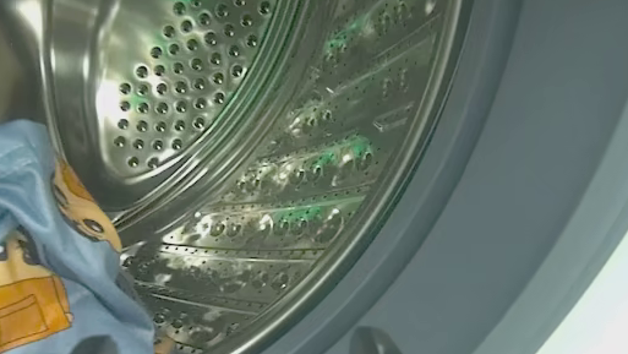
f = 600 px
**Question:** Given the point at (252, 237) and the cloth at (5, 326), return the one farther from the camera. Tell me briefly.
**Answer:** The point at (252, 237), I'd say.

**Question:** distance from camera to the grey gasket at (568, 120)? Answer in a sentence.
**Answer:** It's about 16.9cm away.

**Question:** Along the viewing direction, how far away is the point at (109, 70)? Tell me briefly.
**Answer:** Depth: 44.8cm.

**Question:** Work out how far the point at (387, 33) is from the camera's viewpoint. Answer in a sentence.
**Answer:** It's about 42.4cm away.

